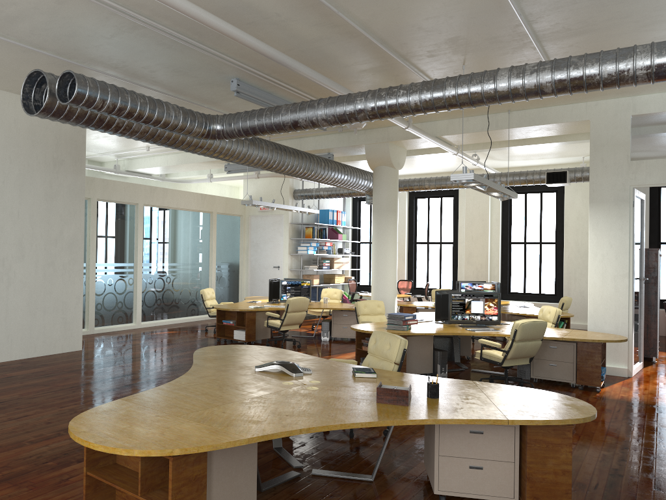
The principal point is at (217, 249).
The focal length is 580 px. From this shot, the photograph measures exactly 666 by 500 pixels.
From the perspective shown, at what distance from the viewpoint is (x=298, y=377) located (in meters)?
5.14

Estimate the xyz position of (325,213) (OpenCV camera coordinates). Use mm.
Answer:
(3296, -1124, 17644)

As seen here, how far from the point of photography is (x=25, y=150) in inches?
384

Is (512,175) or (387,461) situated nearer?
(387,461)

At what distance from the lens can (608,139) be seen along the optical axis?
9315 mm

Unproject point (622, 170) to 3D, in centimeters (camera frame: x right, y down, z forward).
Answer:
(645, -126, 920)

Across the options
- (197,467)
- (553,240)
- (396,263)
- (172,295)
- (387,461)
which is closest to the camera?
(197,467)

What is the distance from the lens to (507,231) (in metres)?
16.7

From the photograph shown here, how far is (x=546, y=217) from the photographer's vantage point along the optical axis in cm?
2251

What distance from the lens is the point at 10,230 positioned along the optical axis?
9.55 m

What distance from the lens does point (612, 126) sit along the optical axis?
929 centimetres

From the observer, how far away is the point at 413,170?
17.2 m

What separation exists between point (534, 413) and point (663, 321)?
44.5ft

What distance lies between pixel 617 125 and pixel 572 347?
12.3ft

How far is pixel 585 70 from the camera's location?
518 centimetres

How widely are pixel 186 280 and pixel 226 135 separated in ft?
27.2

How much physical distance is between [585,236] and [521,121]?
7152 mm

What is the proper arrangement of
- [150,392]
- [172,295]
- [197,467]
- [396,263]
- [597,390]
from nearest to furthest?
[197,467] < [150,392] < [597,390] < [396,263] < [172,295]

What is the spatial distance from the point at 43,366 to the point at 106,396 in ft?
7.46

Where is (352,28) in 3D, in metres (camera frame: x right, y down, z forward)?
(1.55, -2.54, 6.63)

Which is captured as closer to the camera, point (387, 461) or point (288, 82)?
point (387, 461)

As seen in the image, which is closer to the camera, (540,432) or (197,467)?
(197,467)

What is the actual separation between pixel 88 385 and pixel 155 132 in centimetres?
354
